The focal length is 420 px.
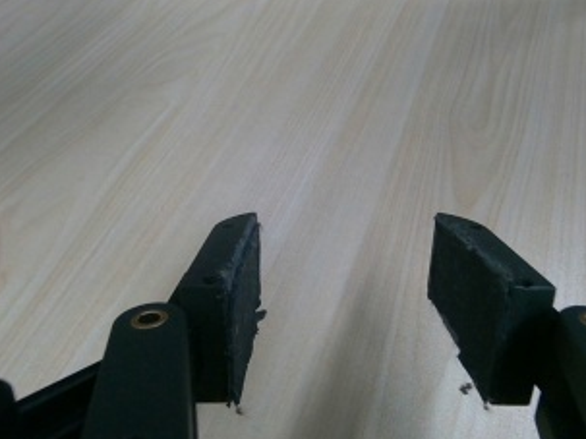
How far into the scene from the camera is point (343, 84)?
0.768 feet

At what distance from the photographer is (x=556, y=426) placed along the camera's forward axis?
65 millimetres

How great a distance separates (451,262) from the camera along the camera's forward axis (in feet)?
0.302

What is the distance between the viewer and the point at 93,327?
0.521 ft

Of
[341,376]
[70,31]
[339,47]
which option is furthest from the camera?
[70,31]

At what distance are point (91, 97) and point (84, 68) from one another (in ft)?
0.097

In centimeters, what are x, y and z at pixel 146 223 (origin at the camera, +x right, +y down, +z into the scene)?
(-6.4, 0.2, 18.5)

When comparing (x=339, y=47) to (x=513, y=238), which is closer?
(x=513, y=238)

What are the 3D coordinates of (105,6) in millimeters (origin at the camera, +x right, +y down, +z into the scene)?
(-129, -146, 292)

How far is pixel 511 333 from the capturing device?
0.235 ft

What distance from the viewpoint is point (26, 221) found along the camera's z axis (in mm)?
189

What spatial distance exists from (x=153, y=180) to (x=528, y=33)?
24.1 centimetres

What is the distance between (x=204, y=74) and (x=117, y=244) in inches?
4.57

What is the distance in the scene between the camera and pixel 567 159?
19.7cm

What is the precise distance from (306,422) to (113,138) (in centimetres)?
16.5

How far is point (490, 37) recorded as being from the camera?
0.254 metres

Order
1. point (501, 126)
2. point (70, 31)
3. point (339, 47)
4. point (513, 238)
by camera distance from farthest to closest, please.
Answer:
point (70, 31) > point (339, 47) > point (501, 126) > point (513, 238)

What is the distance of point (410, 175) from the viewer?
0.195 m

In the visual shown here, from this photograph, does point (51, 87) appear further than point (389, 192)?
Yes

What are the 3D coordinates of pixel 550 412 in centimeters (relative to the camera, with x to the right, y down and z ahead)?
(4.2, 3.2, 6.7)

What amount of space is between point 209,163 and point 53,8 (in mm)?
194

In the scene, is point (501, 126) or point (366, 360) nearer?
point (366, 360)

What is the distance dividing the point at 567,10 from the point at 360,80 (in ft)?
0.525
